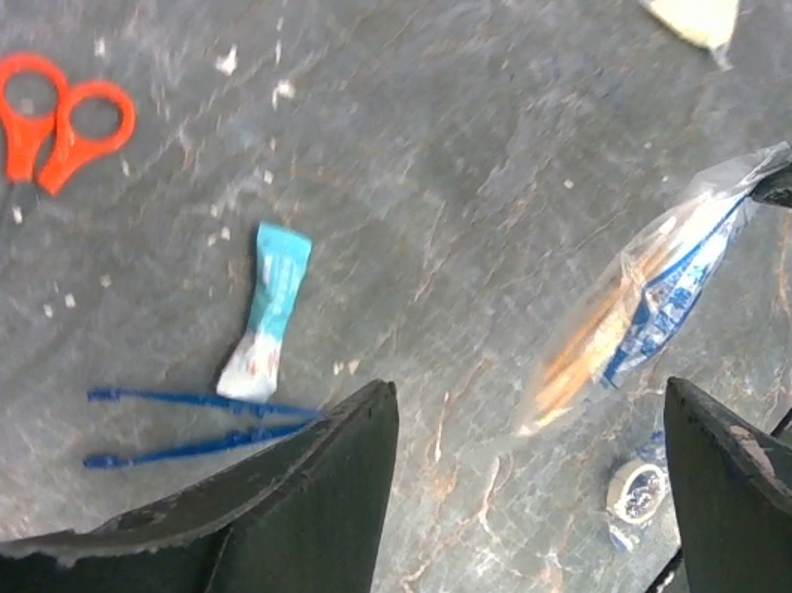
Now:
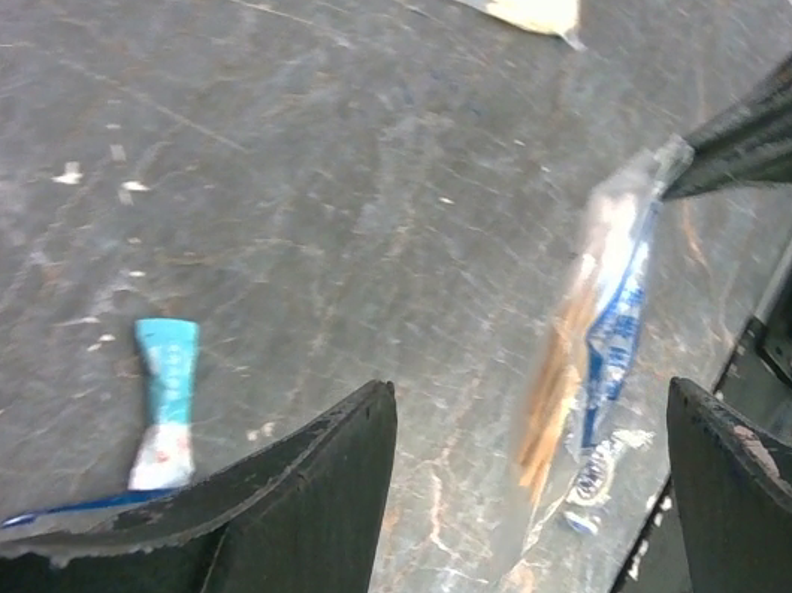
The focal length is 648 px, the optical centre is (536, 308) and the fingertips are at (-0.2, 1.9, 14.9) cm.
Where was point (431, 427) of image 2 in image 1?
[503, 406]
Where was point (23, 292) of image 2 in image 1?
[159, 167]
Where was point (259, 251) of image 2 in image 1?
[385, 187]
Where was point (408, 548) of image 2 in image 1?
[455, 521]
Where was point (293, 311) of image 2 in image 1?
[403, 255]
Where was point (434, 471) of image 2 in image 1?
[496, 450]
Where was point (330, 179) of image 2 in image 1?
[467, 134]
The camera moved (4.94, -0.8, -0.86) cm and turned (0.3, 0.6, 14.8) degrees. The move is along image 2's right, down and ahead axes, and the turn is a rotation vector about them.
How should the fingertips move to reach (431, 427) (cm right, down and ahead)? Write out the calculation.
Match in image 1: (503, 406)
Lens distortion: small
With the camera's turn undone = (503, 406) rotated by (-0.3, -0.6, -14.8) degrees = (523, 416)
Shift in x = 523 - 431 = 92 px
Pixels from centre = 523 - 536 = -13 px
Depth = (focal length * move right - pixels from centre * move ahead) / shift = (648 * 4.94 - (-13) * (-0.86)) / 92 = (3201.12 - 11.18) / 92 = 3189.94 / 92 = 34.7 cm
Right of the camera = (x - centre x) * depth / focal length = (431 - 536) * 34.7 / 648 = -5.6 cm
Down from the camera = (y - centre y) * depth / focal length = (427 - 308) * 34.7 / 648 = 6.4 cm
From the fingertips = (right, down, depth) - fingertips = (-5.6, 6.4, 34.7) - (-0.2, 1.9, 14.9) = (-5.4, 4.5, 19.8) cm
If I closed now, would that point be between the fingertips? no
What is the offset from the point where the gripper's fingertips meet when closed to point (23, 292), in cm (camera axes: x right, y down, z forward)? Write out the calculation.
Match in image 1: (159, 167)
Lens distortion: small
With the camera's turn undone = (159, 167) rotated by (-0.3, -0.6, -14.8) degrees = (127, 272)
Shift in x = 127 - 23 = 104 px
Pixels from centre = 127 - 536 = -409 px
Depth = (focal length * move right - pixels from centre * move ahead) / shift = (648 * 4.94 - (-409) * (-0.86)) / 104 = (3201.12 - 351.74) / 104 = 2849.38 / 104 = 27.4 cm
Right of the camera: about -22.0 cm
Down from the camera: about -0.7 cm
From the fingertips = (right, down, depth) - fingertips = (-22.0, -0.7, 27.4) - (-0.2, 1.9, 14.9) = (-21.8, -2.6, 12.5) cm
If I closed now, would that point be between the fingertips? no
